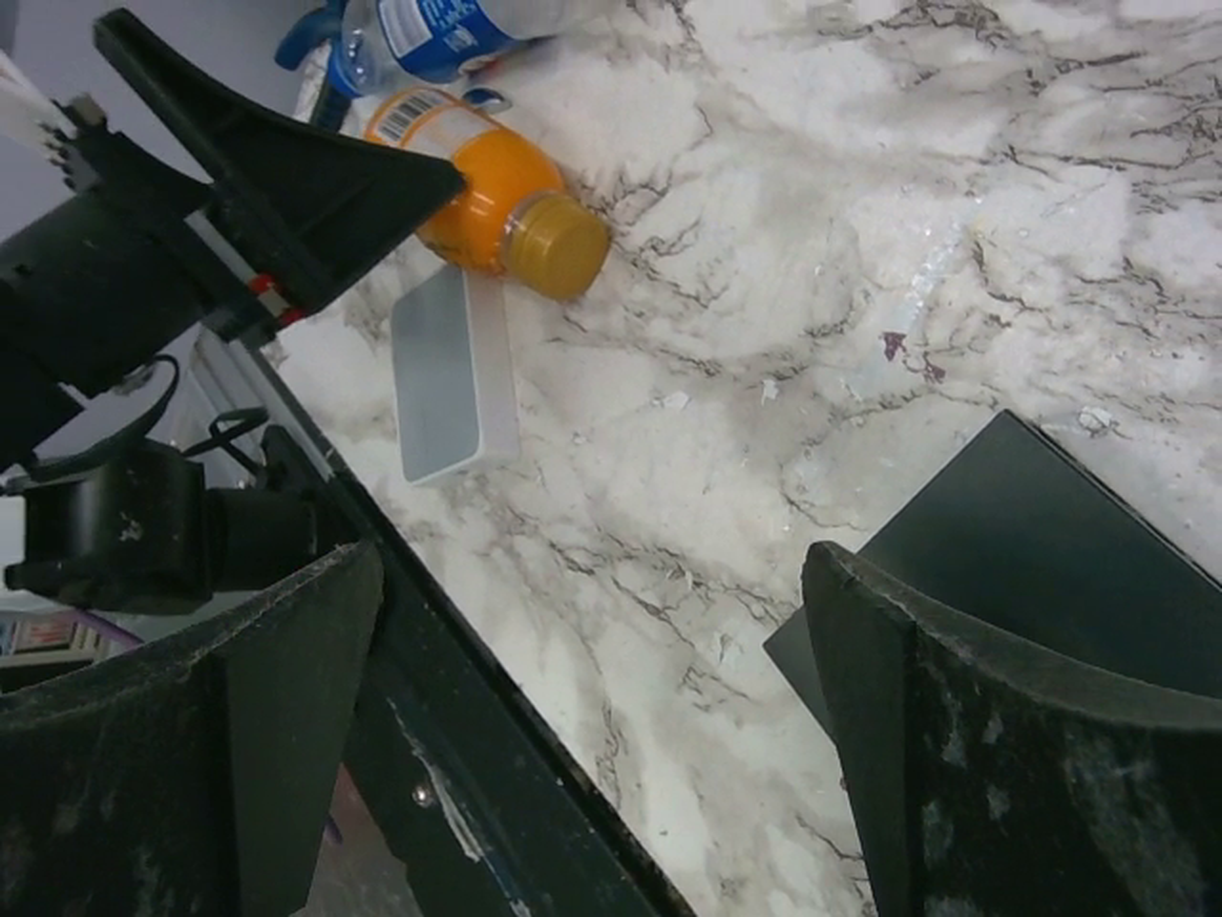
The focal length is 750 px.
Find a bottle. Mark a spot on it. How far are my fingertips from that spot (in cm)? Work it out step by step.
Where the fingertips would meet: at (587, 562), depth ≈ 14.9 cm
Bottle: at (516, 224), depth ≈ 30.4 cm
Forward = object depth − fingertip depth = 30.4 − 14.9 = 15.5 cm
Right of the fingertips ≈ -3.5 cm
Down from the fingertips ≈ -11.7 cm
Total distance = √(forward² + right² + down²) = √(15.5² + (-3.5)² + (-11.7)²) = 19.7 cm
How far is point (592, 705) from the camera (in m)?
0.31
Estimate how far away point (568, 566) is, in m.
0.33
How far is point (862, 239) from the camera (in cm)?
24.7
